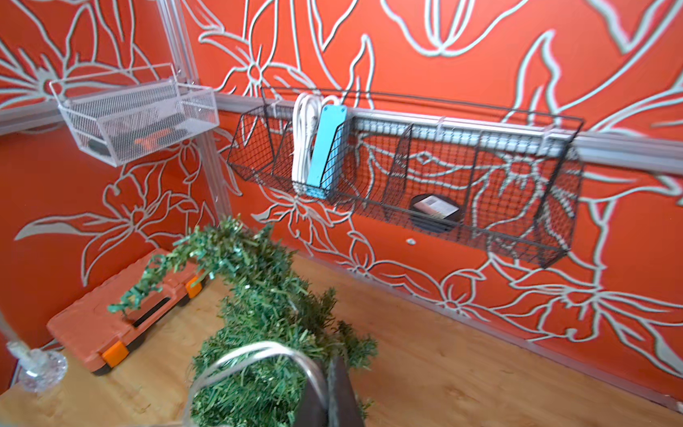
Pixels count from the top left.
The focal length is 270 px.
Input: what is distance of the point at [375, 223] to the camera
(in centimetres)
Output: 66.5cm
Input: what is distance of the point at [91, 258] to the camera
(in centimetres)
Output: 61.4cm
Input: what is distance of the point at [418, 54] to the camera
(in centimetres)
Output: 46.1cm
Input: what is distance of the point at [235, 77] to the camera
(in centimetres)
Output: 65.6cm
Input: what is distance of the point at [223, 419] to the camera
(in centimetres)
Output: 24.6cm
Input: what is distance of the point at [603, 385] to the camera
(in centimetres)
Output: 51.9cm
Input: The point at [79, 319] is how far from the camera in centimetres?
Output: 55.5cm
